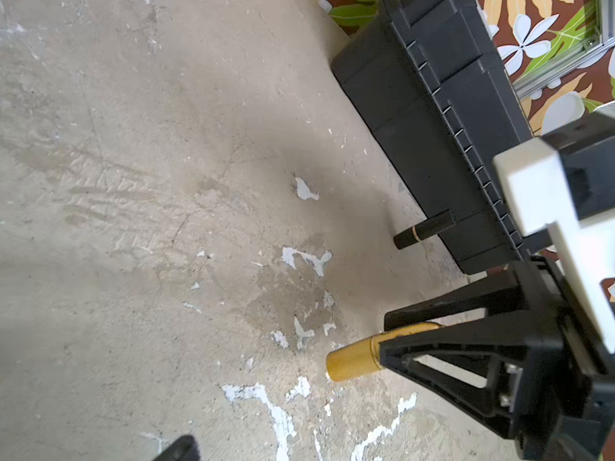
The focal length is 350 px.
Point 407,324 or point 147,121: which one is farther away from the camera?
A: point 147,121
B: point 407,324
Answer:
A
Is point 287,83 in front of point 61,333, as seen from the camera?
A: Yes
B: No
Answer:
B
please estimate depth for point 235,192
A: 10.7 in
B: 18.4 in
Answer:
A
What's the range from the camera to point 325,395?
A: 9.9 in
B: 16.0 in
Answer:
A
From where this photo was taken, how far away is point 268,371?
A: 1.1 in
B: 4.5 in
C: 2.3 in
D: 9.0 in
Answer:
D
